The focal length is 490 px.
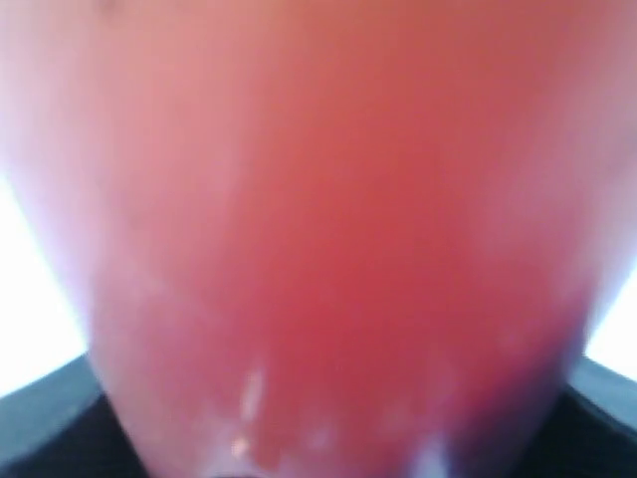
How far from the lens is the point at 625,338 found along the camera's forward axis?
27.0 centimetres

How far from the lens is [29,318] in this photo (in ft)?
0.939
